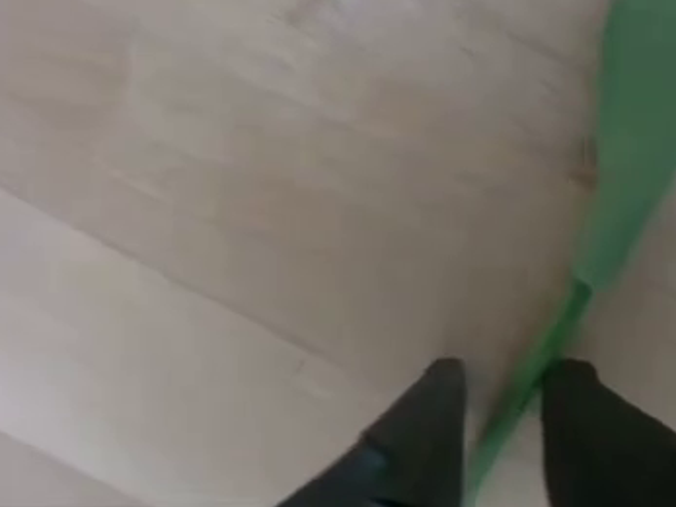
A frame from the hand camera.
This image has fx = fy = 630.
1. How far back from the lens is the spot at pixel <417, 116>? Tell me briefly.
2.8 inches.
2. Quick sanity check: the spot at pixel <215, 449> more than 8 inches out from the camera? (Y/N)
N
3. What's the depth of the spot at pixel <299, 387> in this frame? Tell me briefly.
Somewhere near 3.3 inches.
